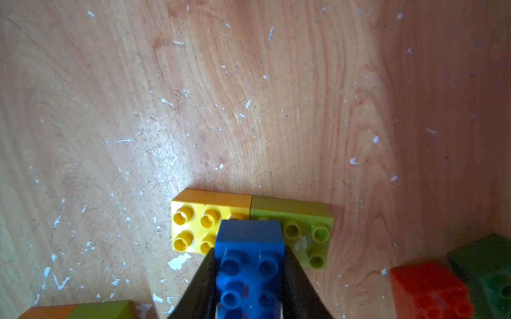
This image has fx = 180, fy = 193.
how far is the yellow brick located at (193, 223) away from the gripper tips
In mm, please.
Around 41 mm.

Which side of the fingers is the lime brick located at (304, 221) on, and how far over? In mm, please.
Right by 31 mm.

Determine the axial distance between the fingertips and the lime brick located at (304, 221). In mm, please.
Around 16 mm.

